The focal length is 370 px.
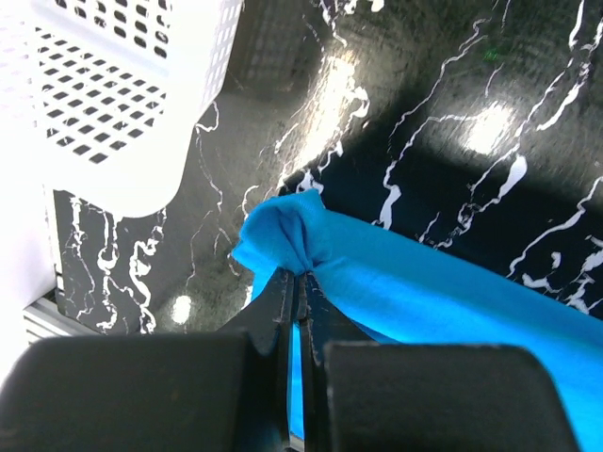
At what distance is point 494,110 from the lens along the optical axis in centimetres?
20.1

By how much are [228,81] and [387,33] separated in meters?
0.105

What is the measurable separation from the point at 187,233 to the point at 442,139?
217 millimetres

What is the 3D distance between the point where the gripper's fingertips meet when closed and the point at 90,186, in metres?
0.115

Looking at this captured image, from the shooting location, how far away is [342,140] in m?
0.237

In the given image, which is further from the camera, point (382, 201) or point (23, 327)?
point (23, 327)

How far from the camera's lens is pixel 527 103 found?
195mm

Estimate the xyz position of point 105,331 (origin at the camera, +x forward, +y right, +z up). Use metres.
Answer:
(0.443, -0.239, -0.125)

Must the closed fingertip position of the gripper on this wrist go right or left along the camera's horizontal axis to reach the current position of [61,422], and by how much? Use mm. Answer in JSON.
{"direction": "left", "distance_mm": 17}

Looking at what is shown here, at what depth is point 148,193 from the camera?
0.170 metres

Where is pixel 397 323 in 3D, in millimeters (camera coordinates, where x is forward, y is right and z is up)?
(220, 56, -56)

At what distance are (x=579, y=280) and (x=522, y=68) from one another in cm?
13.8

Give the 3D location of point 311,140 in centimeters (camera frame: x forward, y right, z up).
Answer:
(24.3, 0.6, 5.9)

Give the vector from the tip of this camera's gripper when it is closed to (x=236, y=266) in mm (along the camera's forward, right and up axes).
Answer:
(170, -55, -13)

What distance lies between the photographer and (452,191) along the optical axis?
23.0 centimetres

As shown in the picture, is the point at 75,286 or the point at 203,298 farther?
the point at 75,286

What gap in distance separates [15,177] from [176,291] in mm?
197

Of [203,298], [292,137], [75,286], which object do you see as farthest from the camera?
[75,286]

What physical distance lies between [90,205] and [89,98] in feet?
0.511

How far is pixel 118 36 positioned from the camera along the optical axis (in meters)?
0.244

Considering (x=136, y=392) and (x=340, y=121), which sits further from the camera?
(x=340, y=121)

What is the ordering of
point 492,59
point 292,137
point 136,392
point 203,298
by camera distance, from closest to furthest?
point 136,392 < point 492,59 < point 292,137 < point 203,298

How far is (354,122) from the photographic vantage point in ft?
0.751

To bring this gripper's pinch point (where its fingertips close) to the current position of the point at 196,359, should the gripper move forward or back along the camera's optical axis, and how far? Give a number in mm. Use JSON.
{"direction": "back", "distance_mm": 110}

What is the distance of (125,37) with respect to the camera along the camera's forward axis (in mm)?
243

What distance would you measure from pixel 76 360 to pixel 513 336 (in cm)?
24.0

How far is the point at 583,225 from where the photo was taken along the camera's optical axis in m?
0.215
